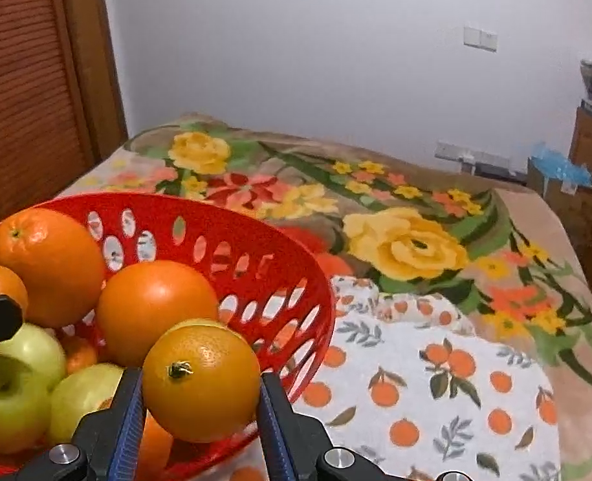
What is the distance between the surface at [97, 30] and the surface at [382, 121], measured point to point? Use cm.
About 160.0 cm
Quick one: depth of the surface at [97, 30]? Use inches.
About 70.1 in
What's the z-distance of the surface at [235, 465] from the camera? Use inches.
About 8.1 in
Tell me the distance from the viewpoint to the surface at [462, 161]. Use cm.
About 197.0 cm
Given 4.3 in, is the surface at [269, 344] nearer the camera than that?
No
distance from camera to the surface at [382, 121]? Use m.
About 1.976 m
